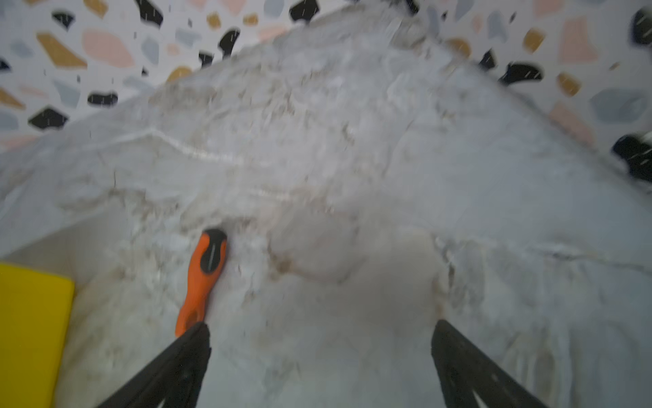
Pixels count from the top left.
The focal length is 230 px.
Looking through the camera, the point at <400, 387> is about 5.8 inches away.
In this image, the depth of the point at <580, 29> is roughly 8.8 inches.
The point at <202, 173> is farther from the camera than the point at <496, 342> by 4.9 inches.
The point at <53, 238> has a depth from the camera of 10.7 inches.
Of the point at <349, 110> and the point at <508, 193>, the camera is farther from the point at <349, 110>.
